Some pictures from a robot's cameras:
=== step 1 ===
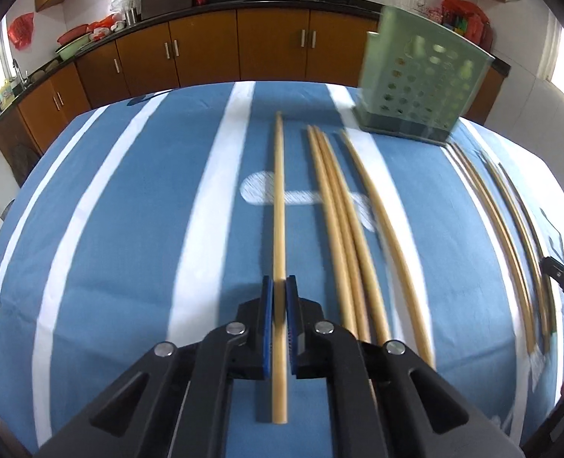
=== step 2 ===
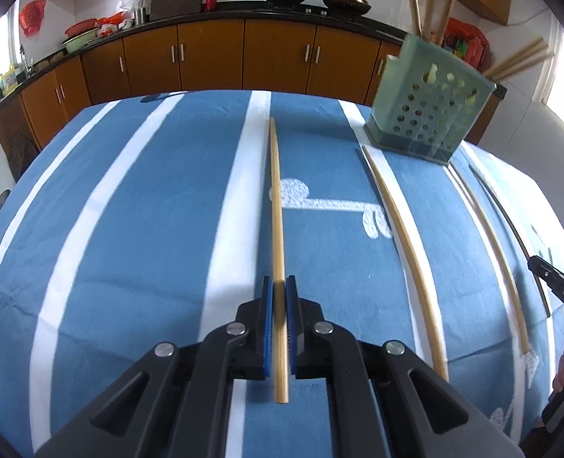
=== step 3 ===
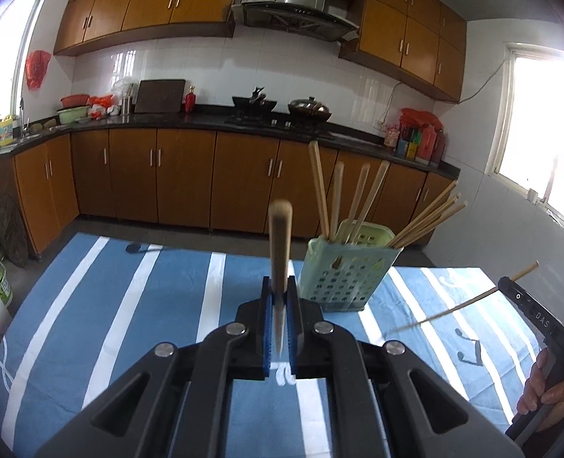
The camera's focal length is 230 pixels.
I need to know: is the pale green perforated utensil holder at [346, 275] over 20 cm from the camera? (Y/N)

Y

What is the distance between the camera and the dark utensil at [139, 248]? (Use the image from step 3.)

40.5 cm

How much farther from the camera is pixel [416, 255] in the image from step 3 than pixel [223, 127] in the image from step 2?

166.4 cm

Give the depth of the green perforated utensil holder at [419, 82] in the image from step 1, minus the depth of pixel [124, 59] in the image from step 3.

-108.9 cm

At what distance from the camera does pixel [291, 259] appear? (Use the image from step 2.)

14.8 cm

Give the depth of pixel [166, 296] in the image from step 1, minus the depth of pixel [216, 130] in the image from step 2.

-10.7 cm

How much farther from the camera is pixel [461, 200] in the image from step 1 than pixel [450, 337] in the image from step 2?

5.9 cm

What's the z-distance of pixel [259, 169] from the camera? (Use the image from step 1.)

18.5 cm

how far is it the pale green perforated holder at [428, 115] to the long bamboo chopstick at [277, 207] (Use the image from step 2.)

21.0 cm

